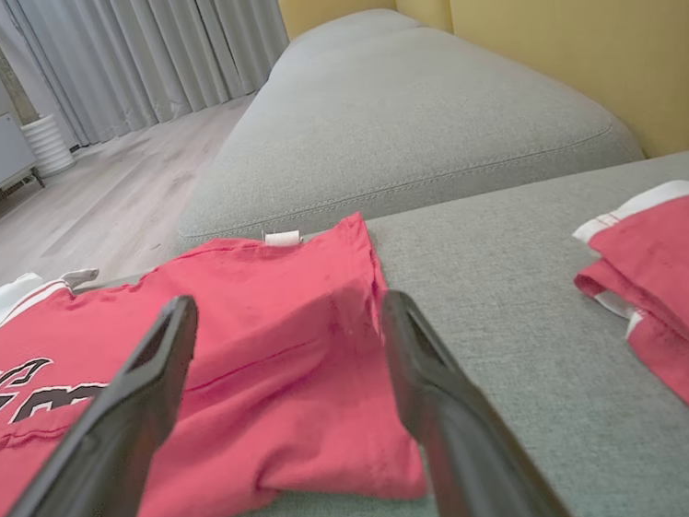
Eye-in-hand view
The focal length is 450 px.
The range from the camera to the spot at pixel (200, 475) is 16.1 cm.
The range from the camera to the spot at pixel (643, 202) is 21.9 cm.
The range from the camera to the spot at pixel (75, 170) is 283.6 cm.
The range from the camera to the spot at pixel (617, 120) is 52.8 cm.
